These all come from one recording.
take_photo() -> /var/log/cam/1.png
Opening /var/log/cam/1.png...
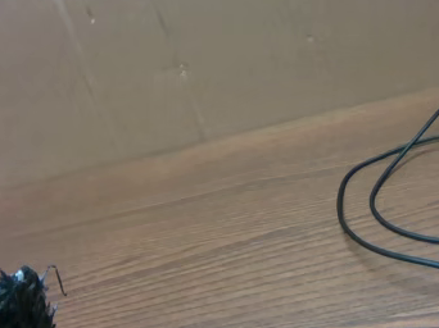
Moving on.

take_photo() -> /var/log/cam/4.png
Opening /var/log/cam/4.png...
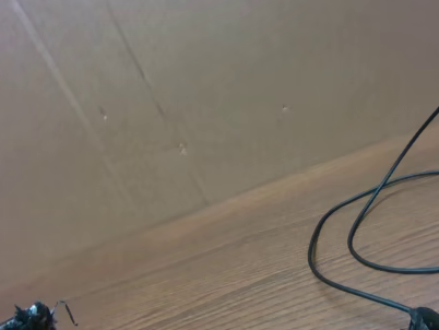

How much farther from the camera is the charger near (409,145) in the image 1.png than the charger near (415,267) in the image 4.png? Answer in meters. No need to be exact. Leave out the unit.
0.13
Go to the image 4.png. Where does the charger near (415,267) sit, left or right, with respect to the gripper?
right
